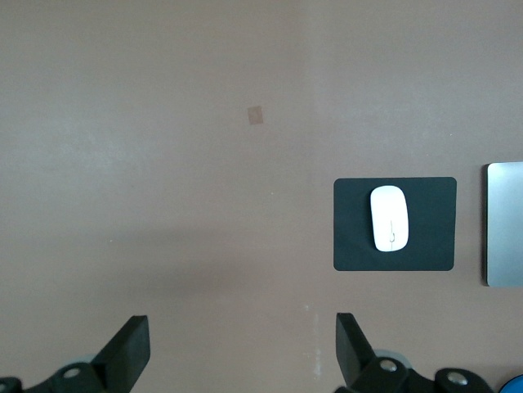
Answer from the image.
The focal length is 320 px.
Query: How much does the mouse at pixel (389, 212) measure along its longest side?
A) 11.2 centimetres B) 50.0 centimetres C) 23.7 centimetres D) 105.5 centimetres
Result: A
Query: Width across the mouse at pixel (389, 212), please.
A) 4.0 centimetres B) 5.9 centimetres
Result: B
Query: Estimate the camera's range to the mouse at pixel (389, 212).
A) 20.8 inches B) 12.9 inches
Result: A
